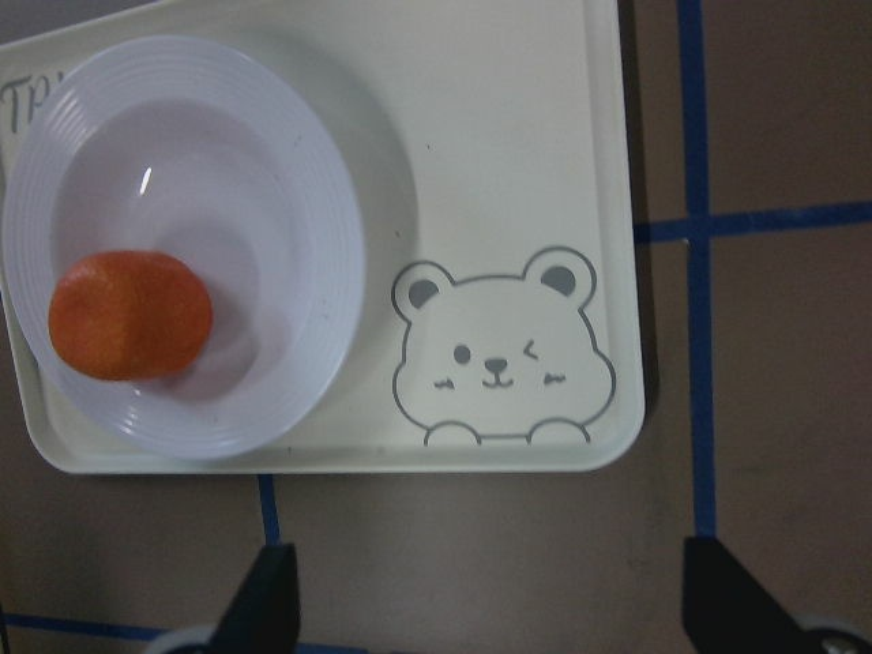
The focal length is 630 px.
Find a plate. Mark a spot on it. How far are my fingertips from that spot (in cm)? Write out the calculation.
Where the fingertips would meet: pixel (485, 555), depth ~ 16.0 cm
Plate: pixel (170, 146), depth ~ 34.4 cm
Ahead = object depth - fingertip depth = 34.4 - 16.0 = 18.4 cm
Right of the fingertips ~ -15.7 cm
Down from the fingertips ~ -15.6 cm
Distance = sqrt(ahead**2 + right**2 + down**2) = sqrt(18.4**2 + (-15.7)**2 + (-15.6)**2) = 28.8 cm
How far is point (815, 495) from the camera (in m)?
0.293
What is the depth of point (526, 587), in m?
0.341
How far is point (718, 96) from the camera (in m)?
0.279
